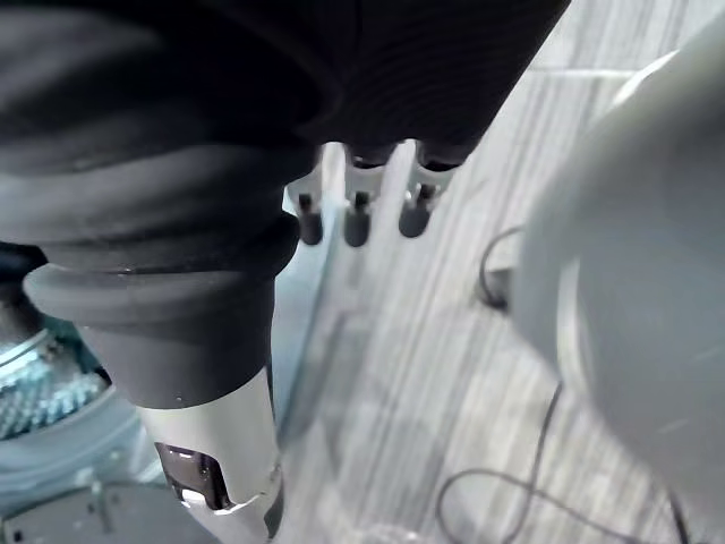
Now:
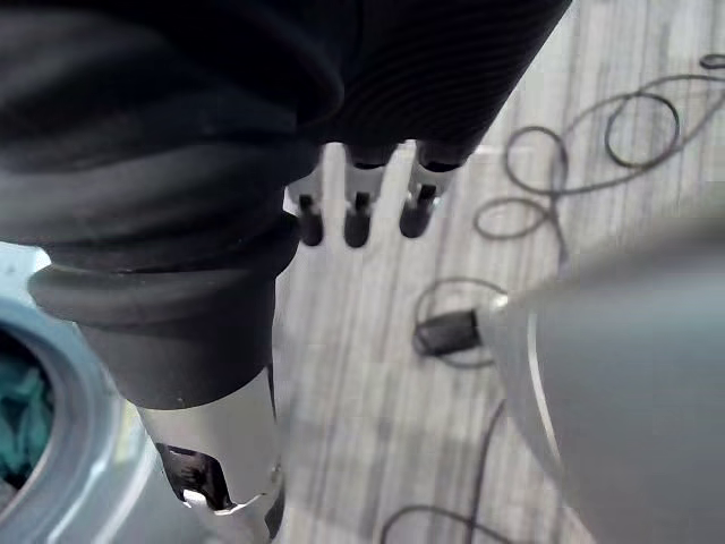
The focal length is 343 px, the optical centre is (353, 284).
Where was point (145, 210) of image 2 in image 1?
on the gripper
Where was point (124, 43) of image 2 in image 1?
on the gripper
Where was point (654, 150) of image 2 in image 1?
out of view
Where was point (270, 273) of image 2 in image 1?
on the gripper
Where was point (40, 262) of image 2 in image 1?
hidden
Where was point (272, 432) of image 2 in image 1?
on the gripper
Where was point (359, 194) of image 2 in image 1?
on the gripper
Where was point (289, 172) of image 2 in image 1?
on the gripper
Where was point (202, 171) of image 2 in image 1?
on the gripper
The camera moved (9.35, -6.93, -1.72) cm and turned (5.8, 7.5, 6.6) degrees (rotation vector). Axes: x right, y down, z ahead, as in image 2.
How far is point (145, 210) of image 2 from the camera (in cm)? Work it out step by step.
In image 1: it moves with the camera, so can't triangulate
Estimated depth ≈ 4.3 cm
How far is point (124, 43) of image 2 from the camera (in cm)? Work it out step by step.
In image 1: it moves with the camera, so can't triangulate
Estimated depth ≈ 3.2 cm
